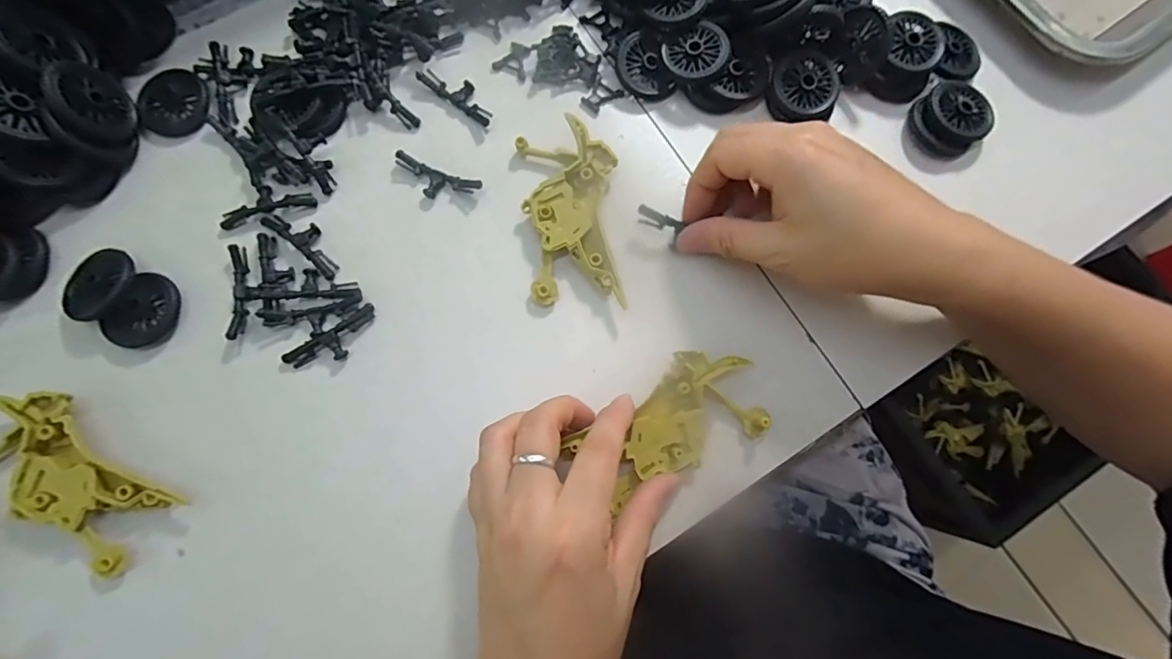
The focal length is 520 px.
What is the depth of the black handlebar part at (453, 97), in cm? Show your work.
Edges: (415, 72), (489, 123)
True size: about 5.0 cm
Apparent size = sqrt((489 - 415)^2 + (123 - 72)^2) = 90 px
Distance = focal length * true size / apparent size = 520 * 5.0 / 90 = 28.9 cm
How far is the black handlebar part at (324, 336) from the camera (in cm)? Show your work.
Edges: (282, 361), (374, 311)
True size: about 5.2 cm
Apparent size = sqrt((374 - 282)^2 + (361 - 311)^2) = 105 px
Distance = focal length * true size / apparent size = 520 * 5.2 / 105 = 25.8 cm
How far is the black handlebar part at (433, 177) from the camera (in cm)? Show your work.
Edges: (395, 153), (482, 187)
True size: about 5.0 cm
Apparent size = sqrt((482 - 395)^2 + (187 - 153)^2) = 93 px
Distance = focal length * true size / apparent size = 520 * 5.0 / 93 = 28.0 cm
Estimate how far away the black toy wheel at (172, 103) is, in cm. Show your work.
Edges: (136, 103), (209, 103)
True size: about 4.0 cm
Apparent size = 209 - 136 = 73 px
Distance = focal length * true size / apparent size = 520 * 4.0 / 73 = 28.5 cm
